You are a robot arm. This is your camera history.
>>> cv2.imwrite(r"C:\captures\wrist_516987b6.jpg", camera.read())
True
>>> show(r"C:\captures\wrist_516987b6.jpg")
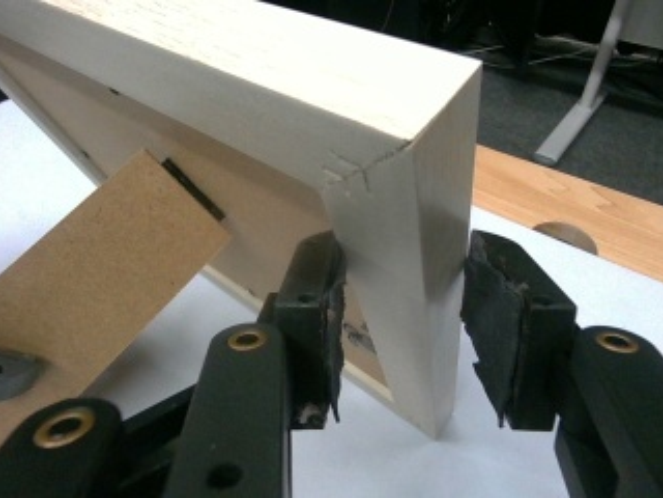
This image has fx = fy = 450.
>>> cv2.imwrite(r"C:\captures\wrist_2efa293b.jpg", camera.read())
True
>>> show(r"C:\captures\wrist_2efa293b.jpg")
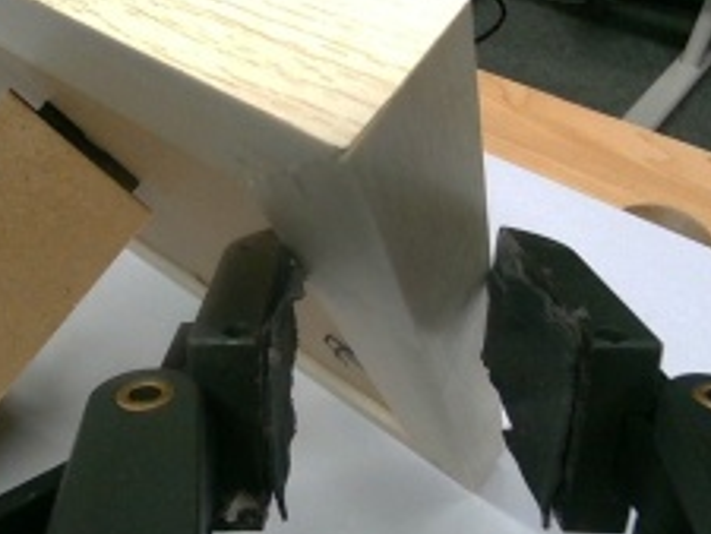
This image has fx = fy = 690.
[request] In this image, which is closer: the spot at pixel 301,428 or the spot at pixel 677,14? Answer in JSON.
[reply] {"value": "spot at pixel 301,428"}
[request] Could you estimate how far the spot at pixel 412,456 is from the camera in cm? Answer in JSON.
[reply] {"value_cm": 23.7}
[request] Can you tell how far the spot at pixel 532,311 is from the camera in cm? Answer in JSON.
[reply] {"value_cm": 8.7}
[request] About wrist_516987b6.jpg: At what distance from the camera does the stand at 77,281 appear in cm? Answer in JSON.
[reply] {"value_cm": 18.1}
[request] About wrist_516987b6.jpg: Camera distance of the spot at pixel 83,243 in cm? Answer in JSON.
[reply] {"value_cm": 18.0}
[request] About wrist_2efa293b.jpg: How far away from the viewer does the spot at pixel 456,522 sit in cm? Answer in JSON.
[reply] {"value_cm": 22.2}
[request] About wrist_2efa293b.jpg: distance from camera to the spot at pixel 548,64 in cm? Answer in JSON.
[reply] {"value_cm": 159.5}
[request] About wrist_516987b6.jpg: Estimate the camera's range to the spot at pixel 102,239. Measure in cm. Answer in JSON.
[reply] {"value_cm": 18.2}
